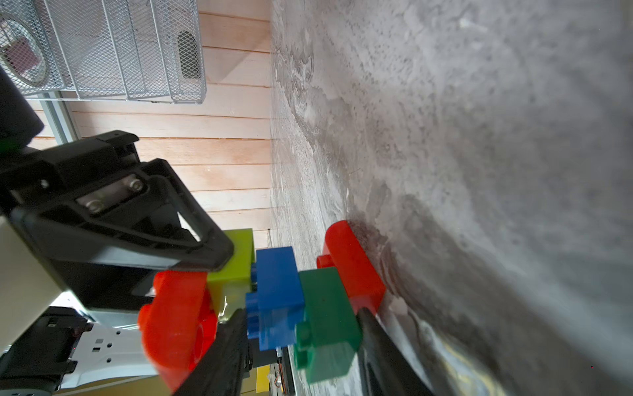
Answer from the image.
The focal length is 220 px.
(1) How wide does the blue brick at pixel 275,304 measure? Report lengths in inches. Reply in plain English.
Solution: The width of the blue brick at pixel 275,304 is 0.9 inches.
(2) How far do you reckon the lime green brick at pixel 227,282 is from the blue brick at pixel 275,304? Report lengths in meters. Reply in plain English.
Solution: The 3D distance between the lime green brick at pixel 227,282 and the blue brick at pixel 275,304 comes to 0.025 meters.
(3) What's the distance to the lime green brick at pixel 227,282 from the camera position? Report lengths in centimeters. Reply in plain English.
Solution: From the lens, the lime green brick at pixel 227,282 is about 9.8 centimeters away.
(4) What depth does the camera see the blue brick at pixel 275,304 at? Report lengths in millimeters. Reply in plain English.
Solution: From the lens, the blue brick at pixel 275,304 is about 88 millimeters away.
